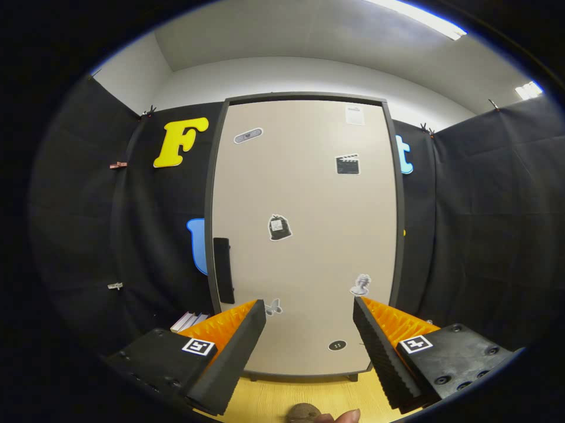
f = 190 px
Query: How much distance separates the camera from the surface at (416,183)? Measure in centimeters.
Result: about 83.6 cm
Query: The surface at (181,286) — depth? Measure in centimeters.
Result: about 80.8 cm
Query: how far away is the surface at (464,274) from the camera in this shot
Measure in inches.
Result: about 23.9 in
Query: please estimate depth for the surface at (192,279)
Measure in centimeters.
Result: about 82.3 cm
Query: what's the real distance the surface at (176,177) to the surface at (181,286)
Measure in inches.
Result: about 24.7 in
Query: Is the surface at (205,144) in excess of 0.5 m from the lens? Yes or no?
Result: yes
